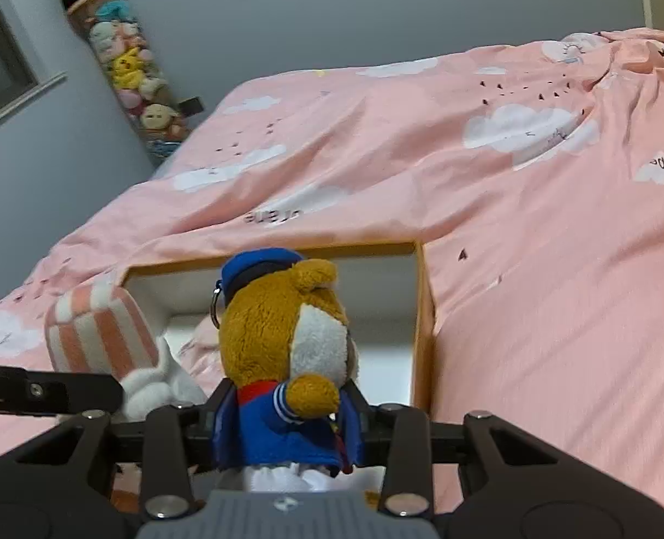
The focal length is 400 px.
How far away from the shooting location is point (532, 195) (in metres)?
0.476

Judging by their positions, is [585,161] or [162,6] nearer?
[585,161]

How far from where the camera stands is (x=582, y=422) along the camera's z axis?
7.40 inches

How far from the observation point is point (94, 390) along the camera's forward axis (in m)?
0.151

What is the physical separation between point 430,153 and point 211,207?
0.336 metres

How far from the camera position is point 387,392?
1.172 ft

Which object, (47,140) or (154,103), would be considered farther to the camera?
(154,103)

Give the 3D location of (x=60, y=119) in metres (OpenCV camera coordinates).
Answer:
(-1.217, -0.716, 1.493)

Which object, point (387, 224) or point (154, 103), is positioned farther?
point (154, 103)

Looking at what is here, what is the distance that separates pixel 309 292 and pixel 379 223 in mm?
341

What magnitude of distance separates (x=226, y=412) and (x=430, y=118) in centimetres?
56.3

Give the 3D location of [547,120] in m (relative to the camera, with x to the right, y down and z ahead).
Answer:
(0.349, -0.239, 0.561)

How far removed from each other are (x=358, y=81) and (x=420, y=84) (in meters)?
0.390

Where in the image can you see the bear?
[290, 360]

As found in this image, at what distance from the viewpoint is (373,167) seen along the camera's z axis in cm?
56.4

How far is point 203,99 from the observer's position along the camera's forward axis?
2.017 m

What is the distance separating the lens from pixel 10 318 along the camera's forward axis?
1.754 ft

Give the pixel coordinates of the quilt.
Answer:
(568, 261)

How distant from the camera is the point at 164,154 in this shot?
2.007 meters
